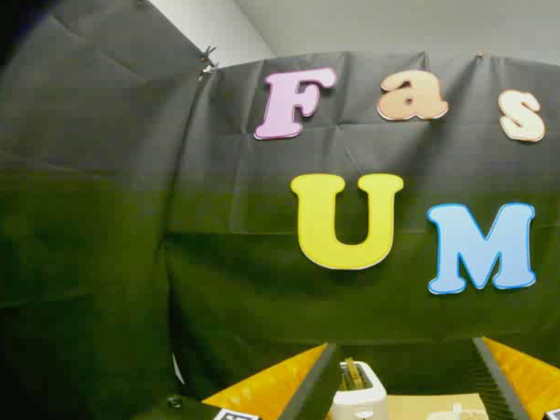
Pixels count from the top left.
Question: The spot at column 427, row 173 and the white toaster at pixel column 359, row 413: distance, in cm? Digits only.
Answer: 81.5

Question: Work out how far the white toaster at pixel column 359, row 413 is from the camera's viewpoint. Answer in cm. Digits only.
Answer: 49.8

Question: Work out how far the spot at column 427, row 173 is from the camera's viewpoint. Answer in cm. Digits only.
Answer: 84.7

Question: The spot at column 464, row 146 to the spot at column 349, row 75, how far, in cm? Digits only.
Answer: 55.9

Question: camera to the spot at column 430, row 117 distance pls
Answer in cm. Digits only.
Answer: 88.1

